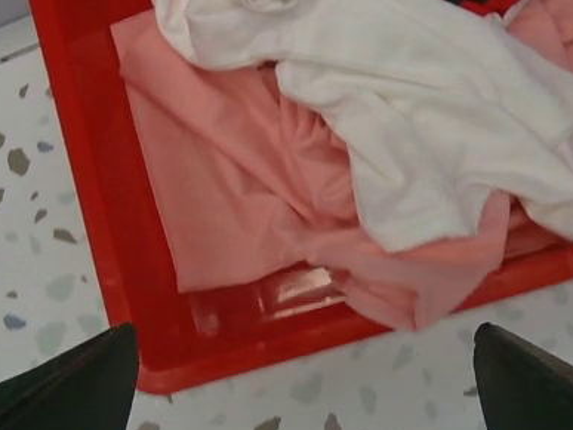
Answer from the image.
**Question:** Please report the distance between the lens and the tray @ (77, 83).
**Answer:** 30.0 cm.

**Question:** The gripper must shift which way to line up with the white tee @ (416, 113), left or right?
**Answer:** Hmm, right.

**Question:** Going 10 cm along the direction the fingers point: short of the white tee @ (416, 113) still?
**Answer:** yes

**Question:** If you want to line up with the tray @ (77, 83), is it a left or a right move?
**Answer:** From what I can see, left.

